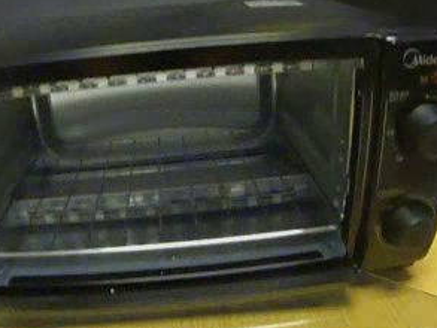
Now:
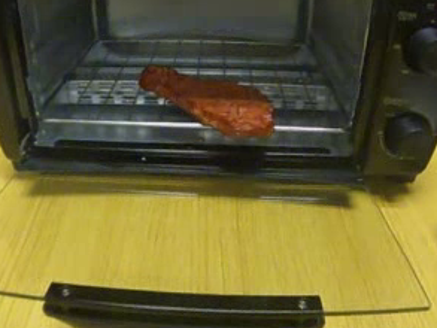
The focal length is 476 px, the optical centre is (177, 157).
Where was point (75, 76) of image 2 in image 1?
[23, 193]
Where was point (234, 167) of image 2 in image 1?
[217, 284]
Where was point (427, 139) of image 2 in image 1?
[430, 225]
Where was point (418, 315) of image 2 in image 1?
out of view
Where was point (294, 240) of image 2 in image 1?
out of view
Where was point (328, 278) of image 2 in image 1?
out of view
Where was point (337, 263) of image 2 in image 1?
out of view
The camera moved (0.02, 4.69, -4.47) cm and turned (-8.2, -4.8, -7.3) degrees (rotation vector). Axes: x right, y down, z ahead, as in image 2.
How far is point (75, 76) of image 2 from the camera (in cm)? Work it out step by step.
In image 1: (23, 193)
Lens distortion: too large to triangulate
Depth ≈ 43.4 cm
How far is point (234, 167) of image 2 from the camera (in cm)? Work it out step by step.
In image 1: (217, 284)
Lens distortion: too large to triangulate
Depth ≈ 34.6 cm
